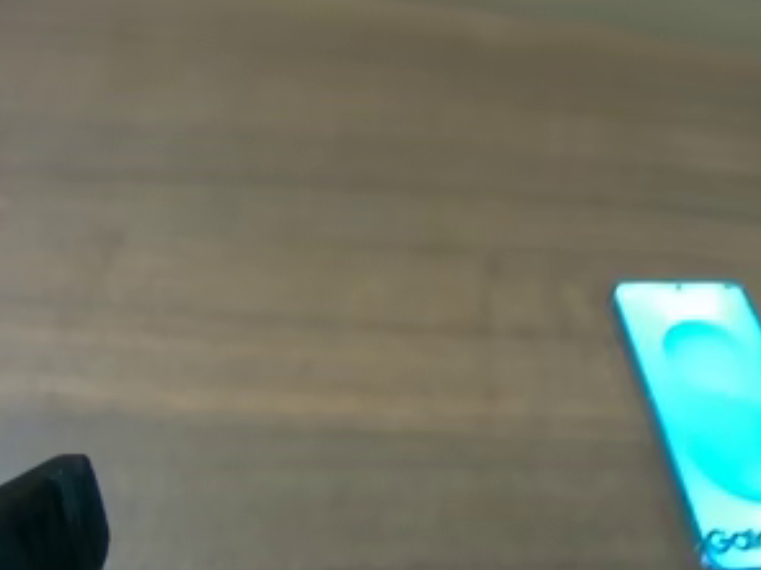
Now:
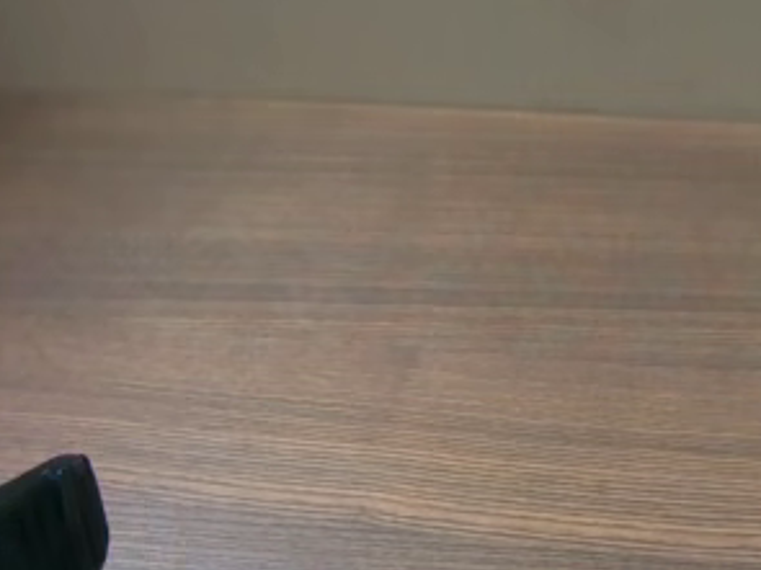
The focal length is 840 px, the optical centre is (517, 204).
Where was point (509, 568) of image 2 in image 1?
[207, 446]
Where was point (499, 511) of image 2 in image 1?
[200, 393]
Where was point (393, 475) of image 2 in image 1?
[89, 361]
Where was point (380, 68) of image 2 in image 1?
out of view
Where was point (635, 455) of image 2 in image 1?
[342, 335]
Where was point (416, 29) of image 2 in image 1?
out of view
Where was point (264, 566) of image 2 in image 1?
out of view
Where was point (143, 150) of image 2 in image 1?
out of view
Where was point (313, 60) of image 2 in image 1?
out of view
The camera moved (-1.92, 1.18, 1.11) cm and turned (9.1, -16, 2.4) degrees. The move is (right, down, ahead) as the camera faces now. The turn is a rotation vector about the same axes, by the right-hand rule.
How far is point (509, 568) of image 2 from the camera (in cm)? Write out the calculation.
Same point in image 1: (207, 446)
Lens distortion: small
Corrected for the turn = (207, 446) rotated by (-9.1, 16, -2.4) degrees = (457, 588)
Disparity in x = 457 - 509 = -52 px
Pixels from centre = 457 - 517 = -60 px
Depth = (focal length * move right - pixels from centre * move ahead) / disparity = (840 * (-1.92) - (-60) * 1.11) / (-52) = (-1612.8 - (-66.6)) / (-52) = -1546.2 / (-52) = 29.7 cm
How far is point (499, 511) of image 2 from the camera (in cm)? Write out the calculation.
Same point in image 1: (200, 393)
Lens distortion: small
Corrected for the turn = (200, 393) rotated by (-9.1, 16, -2.4) degrees = (450, 532)
Disparity in x = 450 - 499 = -49 px
Pixels from centre = 450 - 517 = -67 px
Depth = (focal length * move right - pixels from centre * move ahead) / disparity = (840 * (-1.92) - (-67) * 1.11) / (-49) = (-1612.8 - (-74.37)) / (-49) = -1538.43 / (-49) = 31.4 cm
